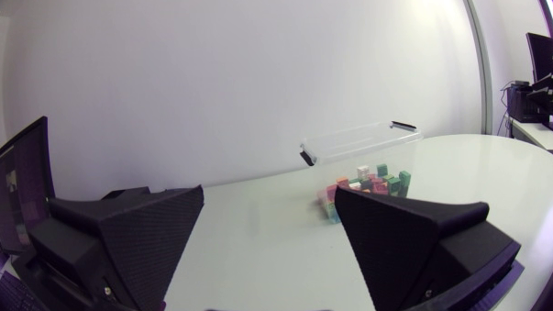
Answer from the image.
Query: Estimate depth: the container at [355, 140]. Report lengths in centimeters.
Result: It's 57.0 cm away.
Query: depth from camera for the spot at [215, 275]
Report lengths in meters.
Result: Roughly 0.360 m.
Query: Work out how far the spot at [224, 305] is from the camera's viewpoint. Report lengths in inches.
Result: The camera is 11.3 in from the spot at [224, 305].
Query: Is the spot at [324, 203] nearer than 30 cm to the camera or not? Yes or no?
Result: no
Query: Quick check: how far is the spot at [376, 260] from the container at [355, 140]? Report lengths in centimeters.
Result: Just about 54.3 cm.
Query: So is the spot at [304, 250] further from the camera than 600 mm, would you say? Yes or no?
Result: no
